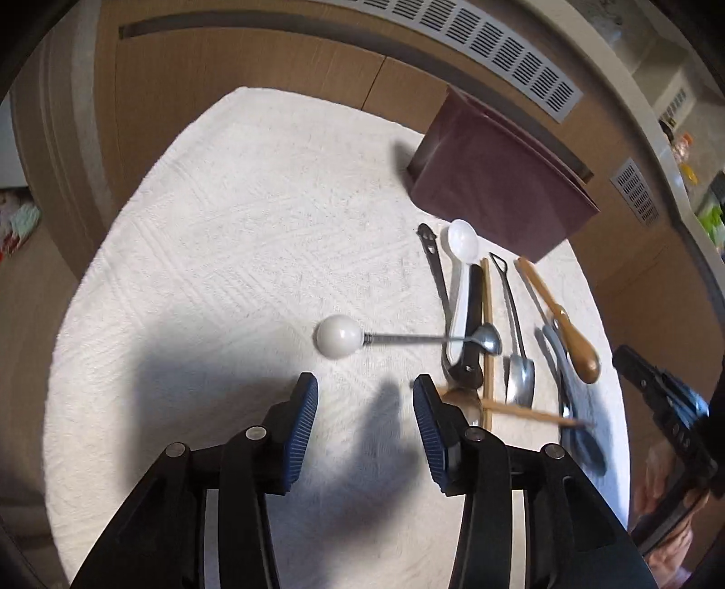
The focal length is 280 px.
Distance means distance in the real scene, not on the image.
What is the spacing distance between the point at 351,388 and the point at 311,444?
3.6 centimetres

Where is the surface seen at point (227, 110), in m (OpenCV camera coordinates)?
(-0.142, -0.204, 0.212)

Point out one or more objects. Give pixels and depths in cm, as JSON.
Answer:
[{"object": "white woven cloth", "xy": [227, 236], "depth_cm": 15.3}, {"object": "ball-handled spoon", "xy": [340, 338], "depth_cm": 14.1}]

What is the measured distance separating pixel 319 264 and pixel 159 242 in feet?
0.341

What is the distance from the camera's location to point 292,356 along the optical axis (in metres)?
0.135

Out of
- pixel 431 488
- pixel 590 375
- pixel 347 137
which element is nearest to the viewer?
pixel 431 488

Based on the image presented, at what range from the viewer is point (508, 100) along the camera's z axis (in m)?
0.290

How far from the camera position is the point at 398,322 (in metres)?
0.169

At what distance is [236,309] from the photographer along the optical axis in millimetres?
135

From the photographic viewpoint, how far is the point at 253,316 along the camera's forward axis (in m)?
0.138

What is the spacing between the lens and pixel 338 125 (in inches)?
10.72

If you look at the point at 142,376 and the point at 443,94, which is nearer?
the point at 142,376

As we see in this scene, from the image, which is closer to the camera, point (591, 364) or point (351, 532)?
point (351, 532)

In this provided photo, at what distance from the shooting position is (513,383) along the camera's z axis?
0.180 metres

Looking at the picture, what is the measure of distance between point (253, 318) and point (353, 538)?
12.3 centimetres

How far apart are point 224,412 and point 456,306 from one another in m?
0.161

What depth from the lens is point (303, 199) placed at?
7.54 inches

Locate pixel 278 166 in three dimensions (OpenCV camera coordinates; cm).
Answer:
(-6.9, -11.3, 19.9)
